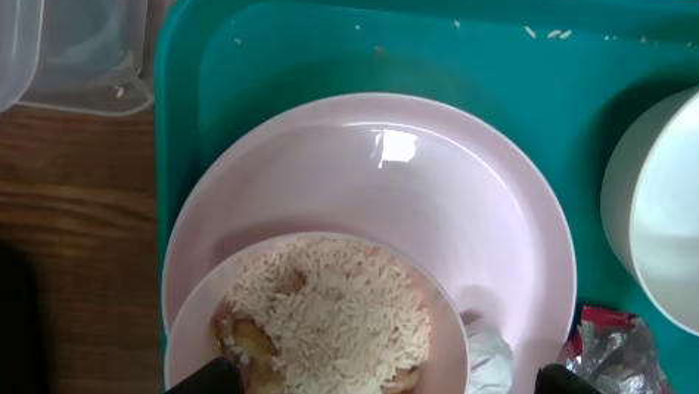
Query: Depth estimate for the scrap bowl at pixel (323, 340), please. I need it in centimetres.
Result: Approx. 21.0 cm
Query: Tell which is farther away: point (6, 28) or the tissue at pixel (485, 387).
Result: The tissue at pixel (485, 387)
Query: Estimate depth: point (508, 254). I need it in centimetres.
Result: Approx. 22.6 cm
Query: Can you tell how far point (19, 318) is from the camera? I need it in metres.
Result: Approx. 0.220 m
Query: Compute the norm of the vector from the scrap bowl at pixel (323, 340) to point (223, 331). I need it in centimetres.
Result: Approx. 4.6 cm
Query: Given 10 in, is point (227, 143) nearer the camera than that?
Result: Yes
